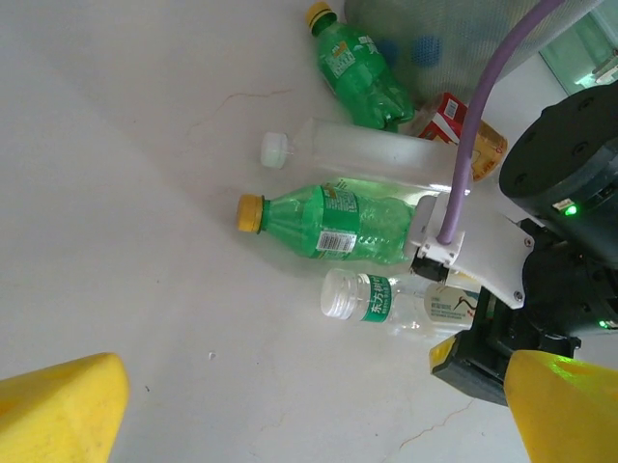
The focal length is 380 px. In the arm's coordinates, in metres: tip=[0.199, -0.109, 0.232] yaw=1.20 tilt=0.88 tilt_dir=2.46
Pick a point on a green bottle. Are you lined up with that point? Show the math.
Green bottle: at (324, 222)
Going straight down, the gripper lands at: (216, 379)
Offset right in the image ≈ 0.067 m
Offset up in the image ≈ 0.114 m
Image right, in the arm's axes = (cos(yaw), sin(yaw)) = (cos(1.20), sin(1.20)) = (0.362, 0.932)
Image up, in the arm's axes = (-sin(yaw), cos(yaw)) = (-0.932, 0.362)
Move = offset right × image right + offset up × image up = 0.067 × (0.362, 0.932) + 0.114 × (-0.932, 0.362) = (-0.082, 0.104) m
Target = tip + move = (0.199, -0.109) + (-0.082, 0.104) = (0.117, -0.005) m
Length of the move = √((-0.082)² + 0.104²) = 0.132 m
Lined up (within 0.02 m)? 0.132 ≥ 0.02, so no
